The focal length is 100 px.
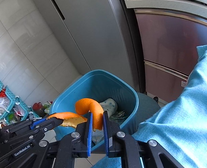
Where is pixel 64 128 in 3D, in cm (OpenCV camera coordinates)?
(-10.6, 12.2, 25.5)

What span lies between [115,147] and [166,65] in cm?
59.3

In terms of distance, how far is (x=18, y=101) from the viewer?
35.40 inches

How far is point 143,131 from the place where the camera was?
110 millimetres

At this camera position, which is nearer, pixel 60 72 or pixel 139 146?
pixel 139 146

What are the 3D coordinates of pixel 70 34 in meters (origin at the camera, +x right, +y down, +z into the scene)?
(-0.289, -0.443, 0.822)

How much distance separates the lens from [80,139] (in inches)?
2.95

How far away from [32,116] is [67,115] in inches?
46.92

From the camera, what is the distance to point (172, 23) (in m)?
0.317

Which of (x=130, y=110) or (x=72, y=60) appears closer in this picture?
(x=130, y=110)

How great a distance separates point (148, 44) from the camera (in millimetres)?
511

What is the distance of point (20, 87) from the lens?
3.232 ft

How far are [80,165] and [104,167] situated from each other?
2.917 feet

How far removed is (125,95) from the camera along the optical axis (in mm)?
248

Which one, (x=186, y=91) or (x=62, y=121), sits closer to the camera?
(x=186, y=91)

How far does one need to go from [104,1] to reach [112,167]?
1.784 feet

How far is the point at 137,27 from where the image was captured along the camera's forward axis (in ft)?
1.690
